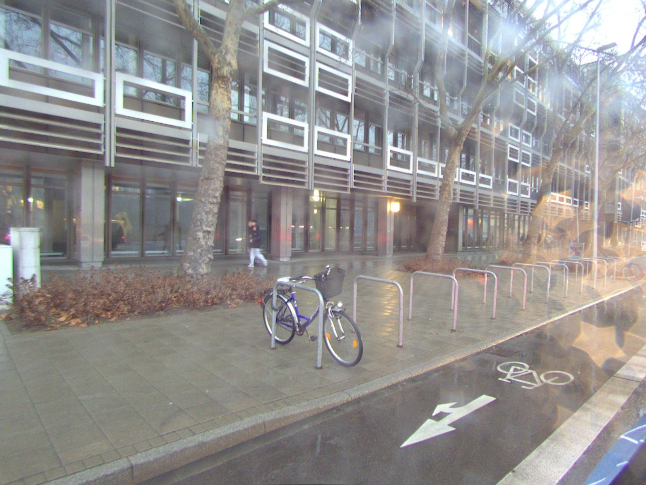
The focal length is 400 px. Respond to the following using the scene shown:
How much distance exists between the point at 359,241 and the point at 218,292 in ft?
71.1

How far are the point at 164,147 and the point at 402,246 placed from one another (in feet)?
61.0

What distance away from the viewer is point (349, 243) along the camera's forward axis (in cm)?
2447

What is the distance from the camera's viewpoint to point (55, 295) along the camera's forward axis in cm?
667

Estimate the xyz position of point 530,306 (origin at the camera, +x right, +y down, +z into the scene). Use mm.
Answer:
(4465, 1331, 8769)

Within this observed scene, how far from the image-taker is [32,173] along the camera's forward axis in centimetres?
1307

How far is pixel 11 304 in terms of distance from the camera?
220 inches

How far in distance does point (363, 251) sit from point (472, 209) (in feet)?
35.4

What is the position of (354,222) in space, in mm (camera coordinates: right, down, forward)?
(1880, -1178, 24199)

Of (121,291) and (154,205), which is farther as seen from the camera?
(154,205)

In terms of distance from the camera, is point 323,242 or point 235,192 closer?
point 235,192

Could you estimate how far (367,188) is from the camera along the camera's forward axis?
2007 cm

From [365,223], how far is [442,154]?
642 cm

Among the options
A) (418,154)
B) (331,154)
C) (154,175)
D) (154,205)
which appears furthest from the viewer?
(154,205)

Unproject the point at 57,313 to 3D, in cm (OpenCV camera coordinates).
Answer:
(-414, 106, 614)

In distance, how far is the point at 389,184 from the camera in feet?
64.4

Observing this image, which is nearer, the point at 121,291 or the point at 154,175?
the point at 121,291

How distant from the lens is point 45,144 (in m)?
9.61

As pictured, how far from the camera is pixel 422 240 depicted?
1148 inches

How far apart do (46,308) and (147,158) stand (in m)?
6.03

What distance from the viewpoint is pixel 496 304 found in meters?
8.97

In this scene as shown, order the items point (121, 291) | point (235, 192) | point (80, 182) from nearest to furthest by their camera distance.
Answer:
point (121, 291) < point (80, 182) < point (235, 192)

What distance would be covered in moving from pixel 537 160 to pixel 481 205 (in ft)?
28.5
